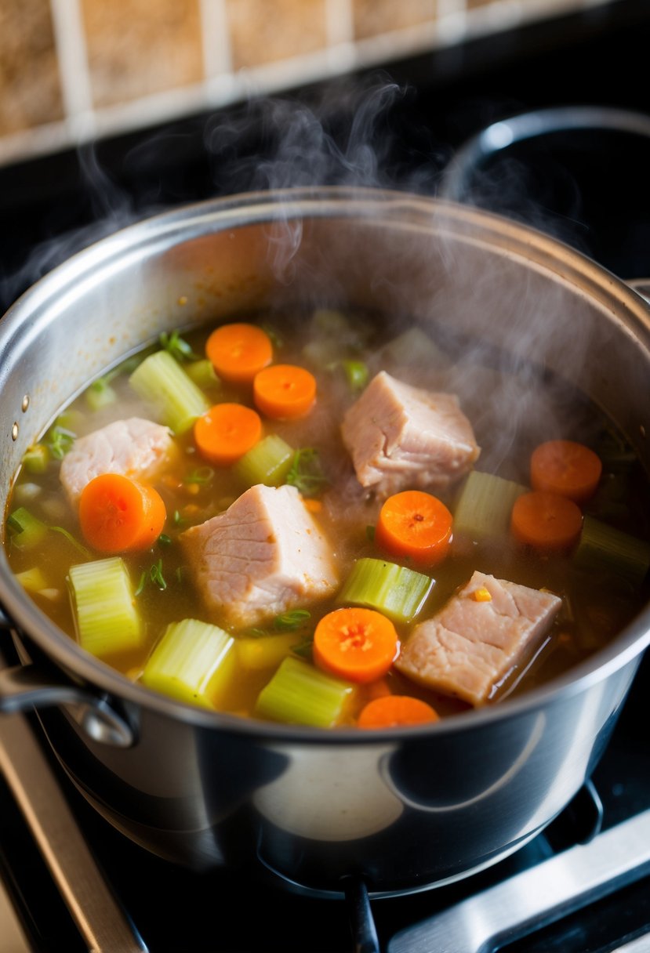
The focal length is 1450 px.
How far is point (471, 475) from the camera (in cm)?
44.7
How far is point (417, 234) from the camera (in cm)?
47.1
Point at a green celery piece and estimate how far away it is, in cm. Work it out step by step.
Pixel: (105, 607)
Edge pixels: (94, 560), (115, 653)
Apparent span = √((115 − 94)² + (653 − 560)²) = 95 px
Real span ≈ 2.6 cm
Distance from the camera = focal length × real span ÷ apparent span = 1450 × 2.6 ÷ 95 = 39.7 cm
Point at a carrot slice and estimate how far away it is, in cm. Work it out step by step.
Pixel: (354, 644)
Edge pixels: (314, 639), (397, 648)
Apparent span = √((397 − 314)² + (648 − 639)²) = 83 px
Real span ≈ 2.3 cm
Distance from the camera = focal length × real span ÷ apparent span = 1450 × 2.3 ÷ 83 = 40.2 cm
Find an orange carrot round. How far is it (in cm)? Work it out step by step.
Pixel: (120, 514)
Edge pixels: (79, 502), (163, 525)
Apparent span = √((163 − 79)² + (525 − 502)²) = 87 px
Real span ≈ 2.6 cm
Distance from the camera = focal length × real span ÷ apparent span = 1450 × 2.6 ÷ 87 = 43.3 cm
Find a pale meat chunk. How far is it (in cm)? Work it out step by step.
Pixel: (478, 636)
Edge pixels: (412, 679), (551, 592)
Apparent span = √((551 − 412)² + (679 − 592)²) = 164 px
Real span ≈ 4.4 cm
Distance from the camera = focal length × real span ÷ apparent span = 1450 × 4.4 ÷ 164 = 38.9 cm
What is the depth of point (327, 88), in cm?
56.7
